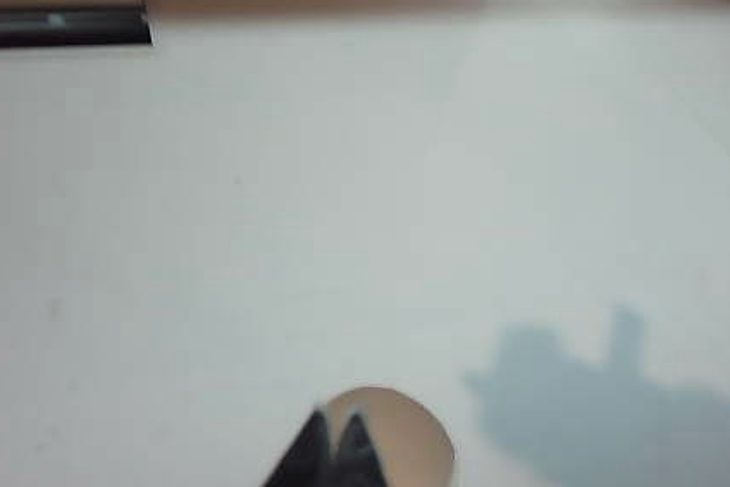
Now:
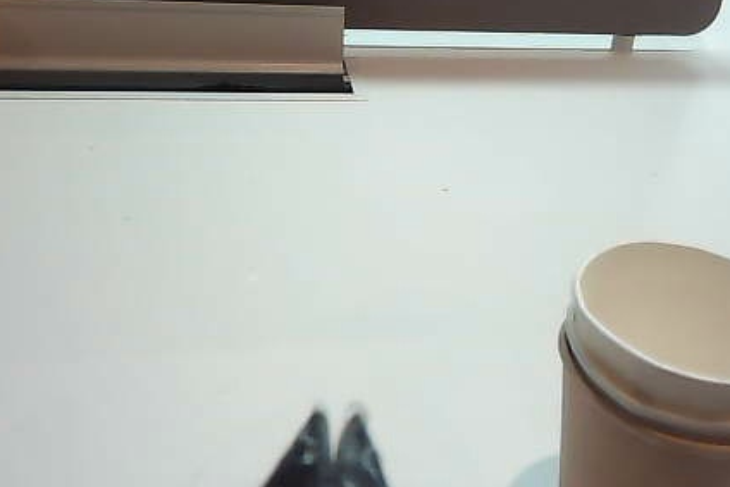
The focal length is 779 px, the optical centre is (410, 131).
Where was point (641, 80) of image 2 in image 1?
[433, 9]
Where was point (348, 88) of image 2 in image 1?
[146, 35]
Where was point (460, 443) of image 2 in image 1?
[232, 468]
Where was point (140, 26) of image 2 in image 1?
out of view
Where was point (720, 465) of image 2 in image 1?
out of view
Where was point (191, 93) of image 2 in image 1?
out of view
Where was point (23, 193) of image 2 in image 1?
out of view
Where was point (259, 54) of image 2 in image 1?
out of view
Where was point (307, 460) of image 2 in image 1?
on the gripper
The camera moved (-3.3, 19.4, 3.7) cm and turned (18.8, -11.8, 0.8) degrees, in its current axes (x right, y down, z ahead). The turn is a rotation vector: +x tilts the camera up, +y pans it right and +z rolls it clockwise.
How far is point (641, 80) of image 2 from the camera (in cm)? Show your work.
In image 1: (433, 9)
Lens distortion: small
Without the rotation = (433, 9) rotated by (-18.8, 11.8, -0.8) degrees = (599, 267)
Shift in y = 267 − 80 = 187 px
Pixels from centre = 267 − 131 = 136 px
Depth = (focal length × move down − pixels from centre × move ahead) ÷ shift = (779 × 19.4 − 136 × 3.7) ÷ 187 = (15112.6 − 503.2) ÷ 187 = 14609.4 ÷ 187 = 78.1 cm
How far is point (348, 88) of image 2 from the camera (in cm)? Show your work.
In image 1: (146, 35)
Lens distortion: small
Without the rotation = (146, 35) rotated by (-18.8, 11.8, -0.8) degrees = (315, 295)
Shift in y = 295 − 88 = 207 px
Pixels from centre = 295 − 131 = 164 px
Depth = (focal length × move down − pixels from centre × move ahead) ÷ shift = (779 × 19.4 − 164 × 3.7) ÷ 207 = (15112.6 − 606.8) ÷ 207 = 14505.8 ÷ 207 = 70.1 cm
